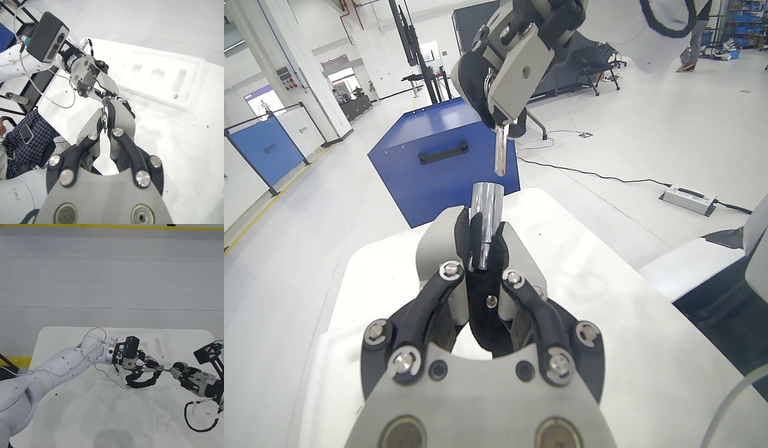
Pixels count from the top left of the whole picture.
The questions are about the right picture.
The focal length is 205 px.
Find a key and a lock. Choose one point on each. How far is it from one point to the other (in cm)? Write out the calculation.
Key: pixel (500, 148), depth ≈ 13.1 cm
Lock: pixel (488, 212), depth ≈ 12.1 cm
Gap across the image ≈ 4.3 cm
Depth gap = 13.1 - 12.1 = 1.0 cm
Distance = √(gap across the image² + depth gap²) = √(4.3² + 1.0²) = 4.4 cm
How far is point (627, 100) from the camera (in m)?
3.014
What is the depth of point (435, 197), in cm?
64.3
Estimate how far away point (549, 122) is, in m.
2.934
